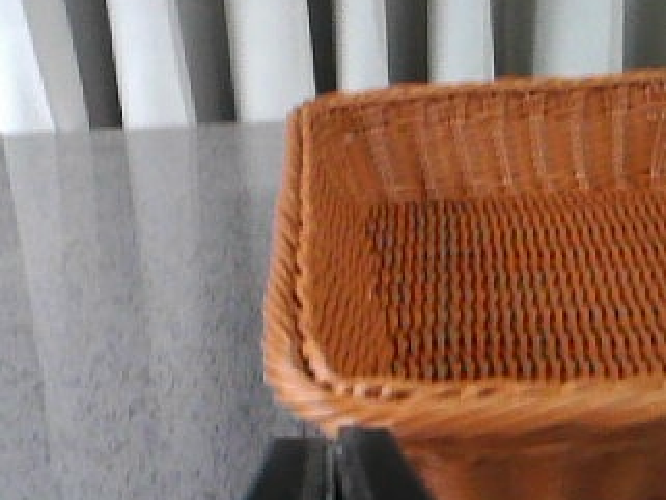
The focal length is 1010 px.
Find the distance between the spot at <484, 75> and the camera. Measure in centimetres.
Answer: 77.0 centimetres.
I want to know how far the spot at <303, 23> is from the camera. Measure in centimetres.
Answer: 76.3 centimetres, roughly.
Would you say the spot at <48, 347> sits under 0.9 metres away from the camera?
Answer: yes
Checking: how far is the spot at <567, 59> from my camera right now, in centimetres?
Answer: The depth is 77.0 centimetres.
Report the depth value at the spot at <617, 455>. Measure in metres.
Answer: Around 0.278 metres.
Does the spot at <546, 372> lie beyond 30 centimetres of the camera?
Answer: yes
